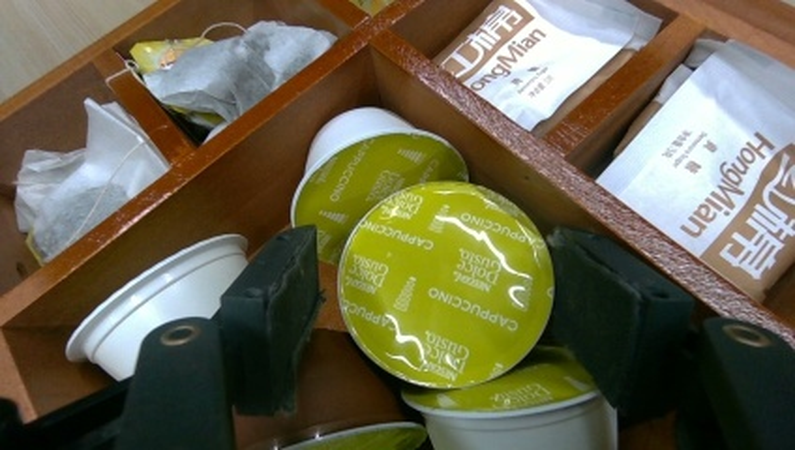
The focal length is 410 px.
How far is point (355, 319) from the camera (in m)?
0.10
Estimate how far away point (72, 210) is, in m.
0.13
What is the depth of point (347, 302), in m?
0.10
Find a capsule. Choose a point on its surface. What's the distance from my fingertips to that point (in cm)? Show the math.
Where the fingertips would meet: pixel (428, 256), depth ≈ 11.2 cm
Capsule: pixel (447, 284), depth ≈ 9.8 cm
Forward = object depth - fingertip depth = 9.8 - 11.2 = -1.4 cm
Right of the fingertips ≈ 0.3 cm
Down from the fingertips ≈ 0.6 cm
Total distance = √(forward² + right² + down²) = √((-1.4)² + 0.3² + 0.6²) = 1.6 cm
